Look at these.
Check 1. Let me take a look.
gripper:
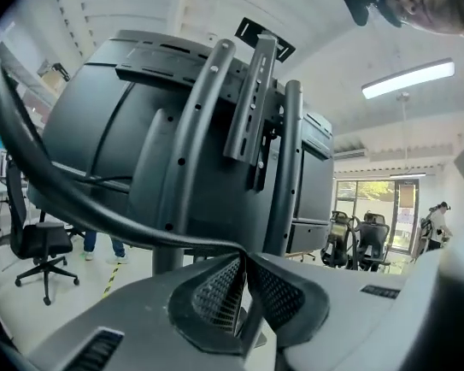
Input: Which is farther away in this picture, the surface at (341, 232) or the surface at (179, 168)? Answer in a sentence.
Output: The more distant is the surface at (341, 232).
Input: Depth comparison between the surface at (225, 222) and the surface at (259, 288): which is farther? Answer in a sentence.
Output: That's the surface at (225, 222).
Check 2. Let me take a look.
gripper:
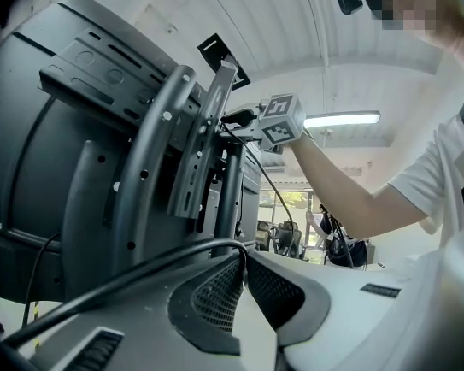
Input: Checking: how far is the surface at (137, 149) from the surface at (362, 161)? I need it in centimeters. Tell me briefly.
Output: Looks like 458.9 centimeters.
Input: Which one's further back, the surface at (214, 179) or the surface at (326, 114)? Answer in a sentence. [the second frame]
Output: It's the surface at (326, 114).
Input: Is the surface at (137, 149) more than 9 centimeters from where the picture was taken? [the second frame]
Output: yes
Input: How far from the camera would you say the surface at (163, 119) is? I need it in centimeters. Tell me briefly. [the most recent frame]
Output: Around 17.4 centimeters.
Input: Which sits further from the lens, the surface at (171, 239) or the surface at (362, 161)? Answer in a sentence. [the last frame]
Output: The surface at (362, 161) is further away.
